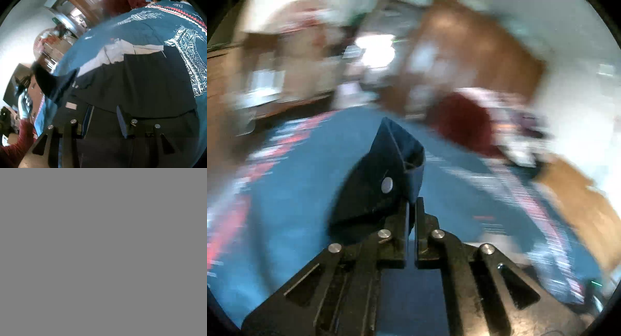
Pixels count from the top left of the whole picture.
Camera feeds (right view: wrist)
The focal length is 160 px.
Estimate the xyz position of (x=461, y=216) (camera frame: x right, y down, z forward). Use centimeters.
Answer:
(16.5, 16.8, 48.9)

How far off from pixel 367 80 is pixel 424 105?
0.90 metres

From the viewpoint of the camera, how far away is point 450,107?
141.5cm

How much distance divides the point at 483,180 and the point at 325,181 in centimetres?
78.7

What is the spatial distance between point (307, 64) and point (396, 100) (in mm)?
1168

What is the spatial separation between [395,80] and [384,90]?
8.55 inches

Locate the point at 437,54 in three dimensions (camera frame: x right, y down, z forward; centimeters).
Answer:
(32.1, -133.4, 155.0)

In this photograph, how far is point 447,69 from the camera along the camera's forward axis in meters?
1.65

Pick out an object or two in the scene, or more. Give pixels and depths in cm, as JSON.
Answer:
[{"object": "blue bedspread", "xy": [284, 207], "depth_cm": 22.7}]

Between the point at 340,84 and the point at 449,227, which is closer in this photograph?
the point at 449,227

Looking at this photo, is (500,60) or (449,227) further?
(500,60)

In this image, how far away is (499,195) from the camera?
2.506 feet

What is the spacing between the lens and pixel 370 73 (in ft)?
5.99

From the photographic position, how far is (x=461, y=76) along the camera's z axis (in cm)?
168.1

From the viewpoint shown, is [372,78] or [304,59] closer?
[304,59]

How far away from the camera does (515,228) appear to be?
21.90 inches

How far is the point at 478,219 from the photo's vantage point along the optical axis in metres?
0.52

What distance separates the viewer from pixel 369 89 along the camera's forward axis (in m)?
1.89
